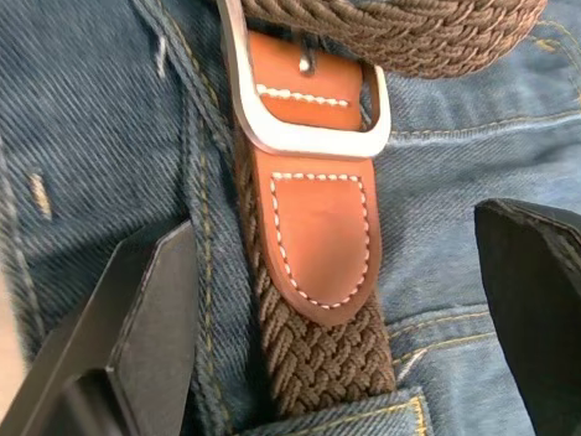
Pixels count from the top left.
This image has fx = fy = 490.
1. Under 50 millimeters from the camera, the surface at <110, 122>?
no
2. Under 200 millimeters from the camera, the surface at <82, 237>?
yes
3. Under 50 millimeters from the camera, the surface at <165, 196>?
no
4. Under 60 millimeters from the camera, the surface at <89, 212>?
no
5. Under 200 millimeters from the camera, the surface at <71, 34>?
yes
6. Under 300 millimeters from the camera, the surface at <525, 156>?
yes
